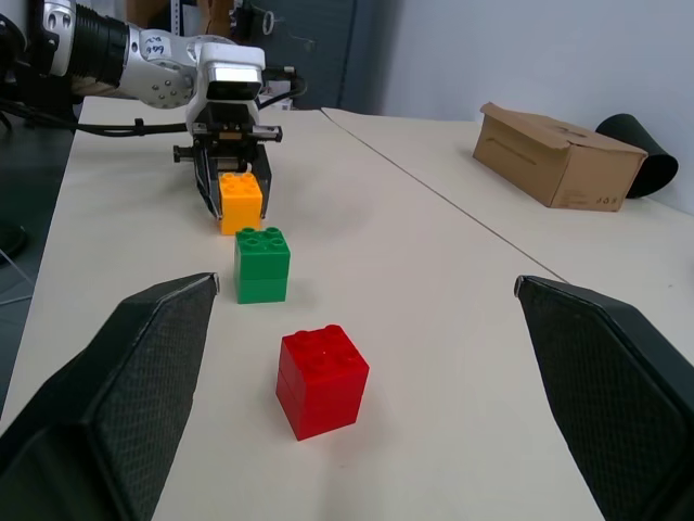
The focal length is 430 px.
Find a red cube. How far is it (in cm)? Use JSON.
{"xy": [322, 379], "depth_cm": 18.3}
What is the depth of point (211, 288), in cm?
10.0
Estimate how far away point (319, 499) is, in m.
0.170
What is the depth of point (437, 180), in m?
0.566
